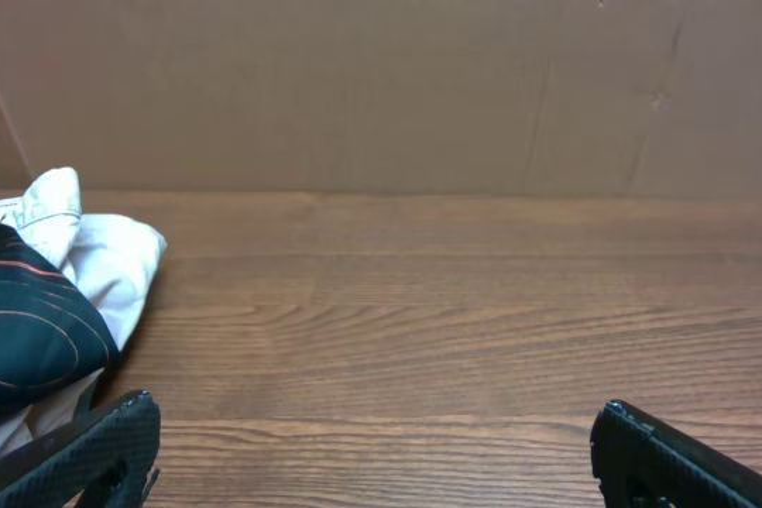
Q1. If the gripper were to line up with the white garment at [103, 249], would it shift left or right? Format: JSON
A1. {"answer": "left"}

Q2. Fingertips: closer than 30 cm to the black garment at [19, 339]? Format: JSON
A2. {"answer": true}

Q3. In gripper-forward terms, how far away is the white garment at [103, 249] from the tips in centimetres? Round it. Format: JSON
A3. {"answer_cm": 25}

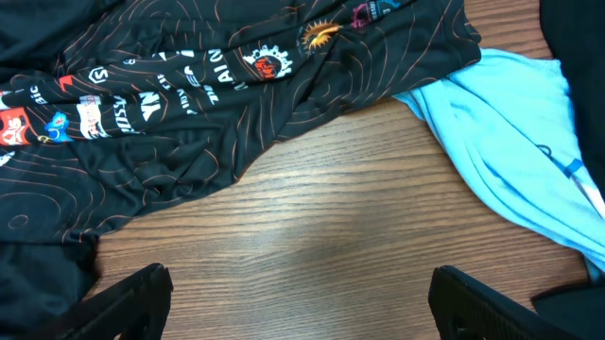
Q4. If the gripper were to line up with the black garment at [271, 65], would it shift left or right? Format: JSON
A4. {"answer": "left"}

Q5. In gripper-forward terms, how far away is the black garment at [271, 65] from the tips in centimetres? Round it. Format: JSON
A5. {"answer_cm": 23}

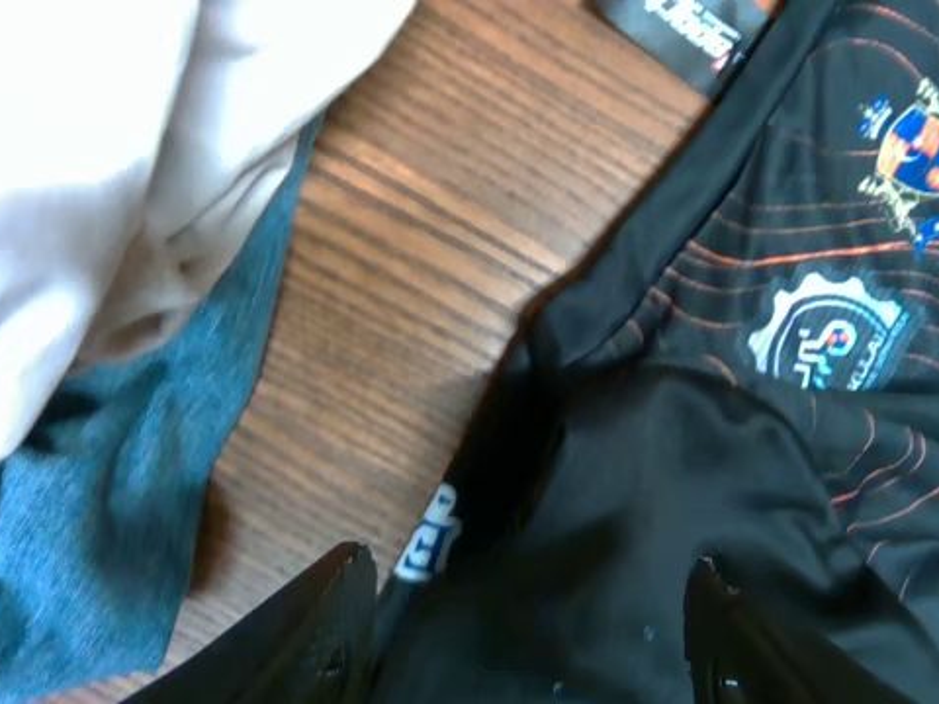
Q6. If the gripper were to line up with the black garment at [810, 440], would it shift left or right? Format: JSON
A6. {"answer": "right"}

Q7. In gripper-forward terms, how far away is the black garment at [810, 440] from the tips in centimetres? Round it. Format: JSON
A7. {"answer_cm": 7}

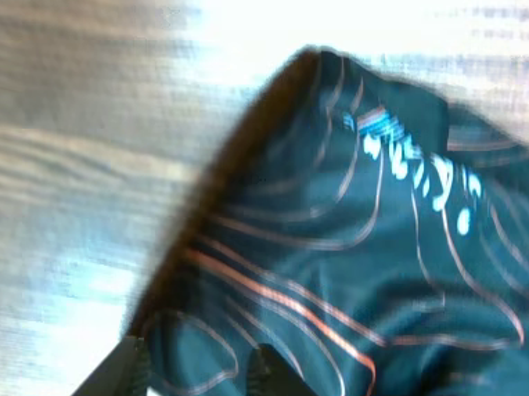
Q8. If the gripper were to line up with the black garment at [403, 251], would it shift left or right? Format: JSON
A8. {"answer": "right"}

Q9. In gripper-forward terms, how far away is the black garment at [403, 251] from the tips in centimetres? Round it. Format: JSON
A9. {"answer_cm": 7}

